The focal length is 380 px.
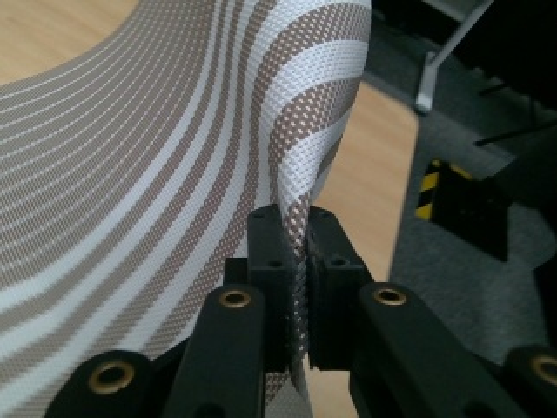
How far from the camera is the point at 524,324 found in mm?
1177

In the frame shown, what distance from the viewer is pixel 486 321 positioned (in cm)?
112.9

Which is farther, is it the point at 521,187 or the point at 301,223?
the point at 521,187

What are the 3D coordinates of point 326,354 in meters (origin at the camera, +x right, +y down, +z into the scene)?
(0.010, 0.032, 0.083)

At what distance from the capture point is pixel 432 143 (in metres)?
1.494

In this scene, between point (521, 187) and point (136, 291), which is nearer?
point (136, 291)

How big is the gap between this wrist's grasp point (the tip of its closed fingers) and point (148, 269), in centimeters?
14.3

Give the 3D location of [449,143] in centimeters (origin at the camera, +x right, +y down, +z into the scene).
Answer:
(67.5, -25.8, 153.4)

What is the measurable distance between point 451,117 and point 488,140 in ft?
0.572

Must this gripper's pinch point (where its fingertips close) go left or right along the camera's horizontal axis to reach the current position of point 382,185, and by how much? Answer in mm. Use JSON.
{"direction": "right", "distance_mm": 93}

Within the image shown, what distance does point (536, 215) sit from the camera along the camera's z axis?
1.488m

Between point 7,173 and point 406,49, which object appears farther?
point 406,49

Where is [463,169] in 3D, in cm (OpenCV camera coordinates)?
(70.0, -14.9, 147.3)

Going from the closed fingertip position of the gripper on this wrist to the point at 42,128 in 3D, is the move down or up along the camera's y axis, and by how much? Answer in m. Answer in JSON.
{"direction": "up", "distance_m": 0.064}

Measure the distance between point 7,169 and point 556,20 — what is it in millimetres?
2027

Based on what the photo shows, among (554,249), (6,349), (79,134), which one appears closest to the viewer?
(6,349)

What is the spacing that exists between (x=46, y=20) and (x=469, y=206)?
4.428ft

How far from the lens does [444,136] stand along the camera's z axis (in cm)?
154.6

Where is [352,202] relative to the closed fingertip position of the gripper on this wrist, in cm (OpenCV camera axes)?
(6.1, -1.2, 21.7)

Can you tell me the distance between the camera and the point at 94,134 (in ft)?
0.869

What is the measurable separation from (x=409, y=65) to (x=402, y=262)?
103.4 centimetres

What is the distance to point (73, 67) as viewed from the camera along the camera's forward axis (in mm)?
291

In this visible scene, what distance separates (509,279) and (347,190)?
3.829ft

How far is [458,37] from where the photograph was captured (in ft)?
5.334

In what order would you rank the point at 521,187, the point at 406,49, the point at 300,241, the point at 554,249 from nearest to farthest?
the point at 300,241 < the point at 521,187 < the point at 554,249 < the point at 406,49

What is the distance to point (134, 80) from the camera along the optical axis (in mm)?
290

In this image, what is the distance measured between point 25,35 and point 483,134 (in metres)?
1.738
